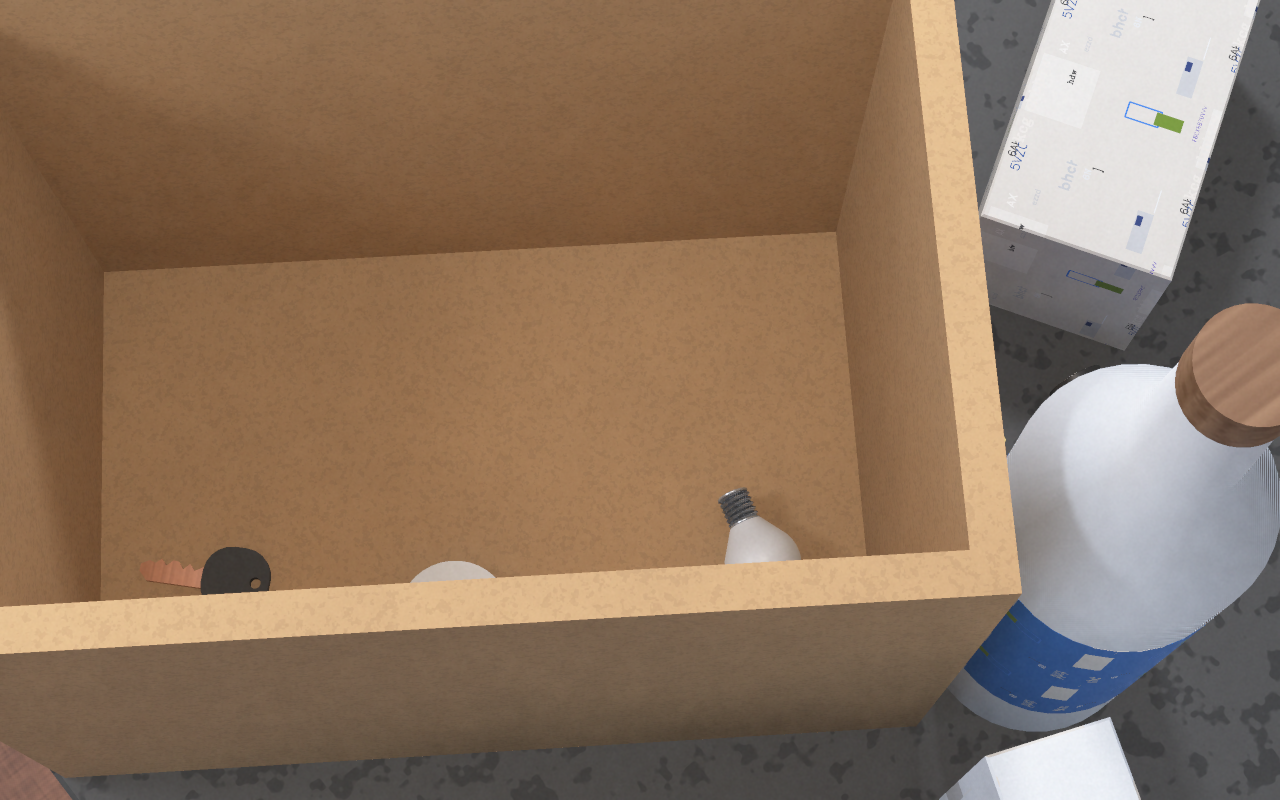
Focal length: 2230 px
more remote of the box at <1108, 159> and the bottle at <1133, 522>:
box
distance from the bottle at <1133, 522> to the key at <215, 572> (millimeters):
356
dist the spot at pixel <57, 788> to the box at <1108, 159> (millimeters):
1166
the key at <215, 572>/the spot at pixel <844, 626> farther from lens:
key at <215, 572>
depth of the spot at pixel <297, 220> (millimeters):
798
